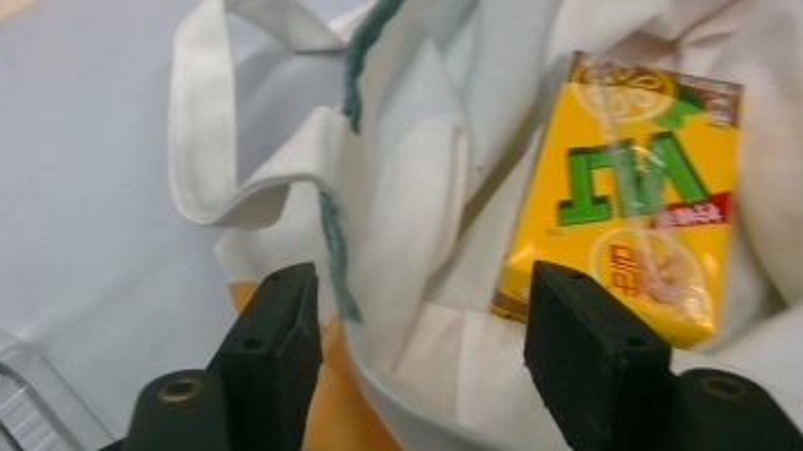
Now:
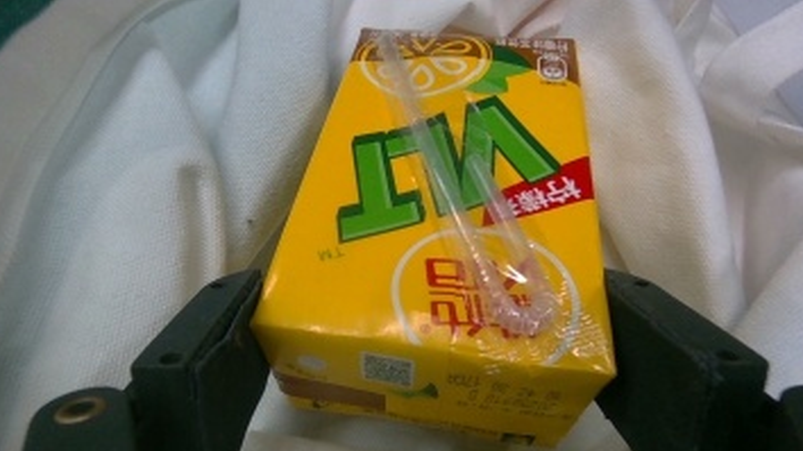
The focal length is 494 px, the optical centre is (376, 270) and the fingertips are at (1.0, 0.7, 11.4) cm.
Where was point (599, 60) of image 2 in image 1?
[759, 69]
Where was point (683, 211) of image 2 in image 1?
out of view
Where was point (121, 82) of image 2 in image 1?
[410, 59]
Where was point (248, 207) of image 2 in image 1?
[479, 158]
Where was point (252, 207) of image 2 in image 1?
[482, 158]
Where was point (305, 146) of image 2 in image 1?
[519, 118]
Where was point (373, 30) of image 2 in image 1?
[584, 53]
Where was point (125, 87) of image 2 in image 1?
[413, 63]
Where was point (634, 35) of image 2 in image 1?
[793, 53]
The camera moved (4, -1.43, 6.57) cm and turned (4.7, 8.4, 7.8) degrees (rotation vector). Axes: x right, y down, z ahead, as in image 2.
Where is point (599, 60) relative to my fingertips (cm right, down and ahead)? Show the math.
In image 1: (759, 69)
Lens distortion: small
With the camera's turn undone = (759, 69) rotated by (-4.7, -8.4, -7.8) degrees = (621, 91)
Parallax in y = 91 − 60 = 31 px
Pixels from centre = 91 − 270 = -179 px
Depth = (focal length × move down − pixels from centre × move ahead) ÷ parallax = (494 × (-1.43) − (-179) × 6.57) ÷ 31 = (-706.42 − (-1176.03)) ÷ 31 = 469.61 ÷ 31 = 15.1 cm
Right of the camera = (x − centre x) × depth ÷ focal length = (599 − 376) × 15.1 ÷ 494 = 6.8 cm
Down from the camera = (y − centre y) × depth ÷ focal length = (60 − 270) × 15.1 ÷ 494 = -6.4 cm
Offset = (right, down, depth) − fingertips = (6.8, -6.4, 15.1) − (1.0, 0.7, 11.4) = (5.8, -7.1, 3.7) cm
Between the fingers? no
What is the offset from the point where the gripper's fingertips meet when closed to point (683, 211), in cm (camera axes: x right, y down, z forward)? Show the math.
In image 1: out of view, so can't triangulate
Estimated depth ≈ 12.8 cm
Right of the camera = (x − centre x) × depth ÷ focal length = (683 − 376) × 12.8 ÷ 494 = 8.0 cm
Down from the camera = (y − centre y) × depth ÷ focal length = (211 − 270) × 12.8 ÷ 494 = -1.5 cm
Offset = (right, down, depth) − fingertips = (8.0, -1.5, 12.8) − (1.0, 0.7, 11.4) = (7.0, -2.2, 1.4) cm
Between the fingers? no
